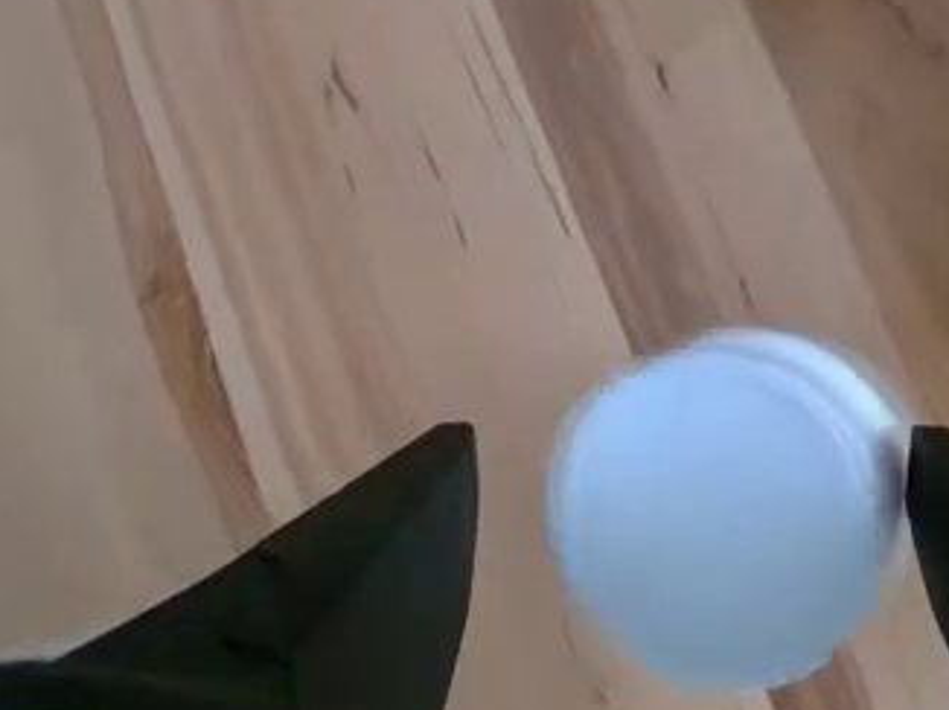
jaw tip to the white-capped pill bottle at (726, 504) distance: 2 cm
